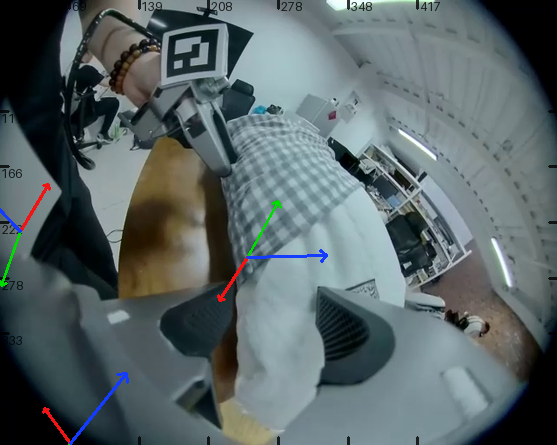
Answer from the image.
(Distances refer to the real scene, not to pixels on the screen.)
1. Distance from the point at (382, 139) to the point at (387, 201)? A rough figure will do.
2.1 m
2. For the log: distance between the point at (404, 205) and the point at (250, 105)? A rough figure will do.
3.7 m
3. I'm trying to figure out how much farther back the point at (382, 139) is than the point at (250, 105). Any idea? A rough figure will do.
1.4 m
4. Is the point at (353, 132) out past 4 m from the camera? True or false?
false
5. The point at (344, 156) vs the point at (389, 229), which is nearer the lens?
the point at (389, 229)
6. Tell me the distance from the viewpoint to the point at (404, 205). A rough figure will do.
2.4 m
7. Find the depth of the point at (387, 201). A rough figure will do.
2.4 m
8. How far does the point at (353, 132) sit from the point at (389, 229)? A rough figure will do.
2.5 m
